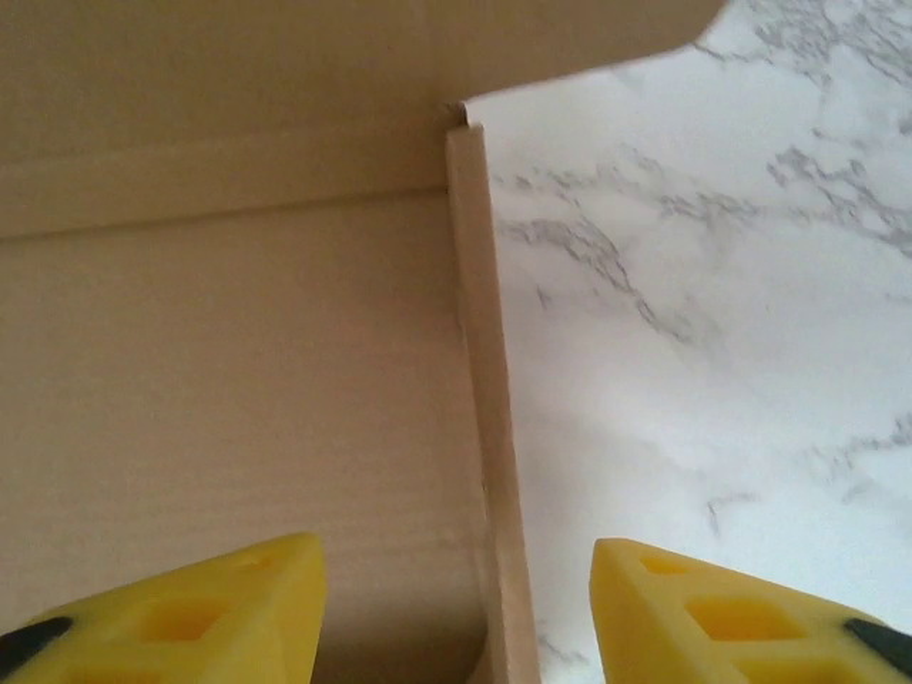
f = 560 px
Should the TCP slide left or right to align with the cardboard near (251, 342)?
Left, judging by the image.
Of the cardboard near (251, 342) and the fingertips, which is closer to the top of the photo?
The cardboard near (251, 342) is nearer the top of the photo than the fingertips.
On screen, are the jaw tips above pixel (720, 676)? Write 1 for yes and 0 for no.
1.
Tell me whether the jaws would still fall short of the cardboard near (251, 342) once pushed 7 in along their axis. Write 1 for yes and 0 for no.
0
